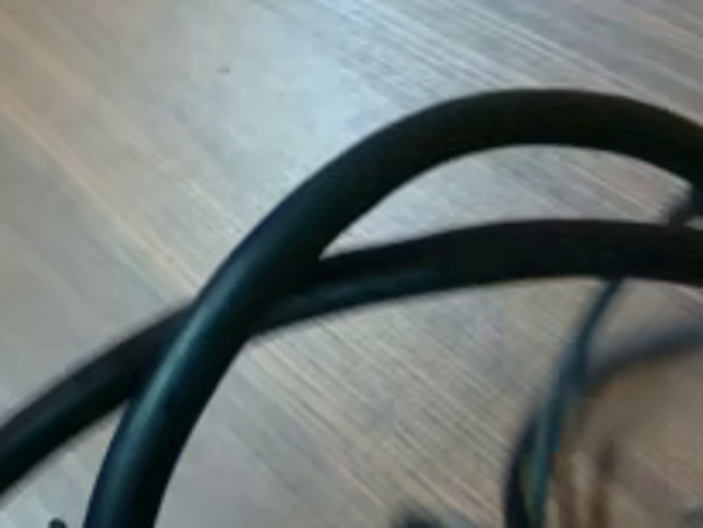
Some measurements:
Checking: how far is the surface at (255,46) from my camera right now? Approx. 40.0 cm
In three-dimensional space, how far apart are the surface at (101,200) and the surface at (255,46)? Approx. 8.1 cm
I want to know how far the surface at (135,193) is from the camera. Approx. 40.3 cm
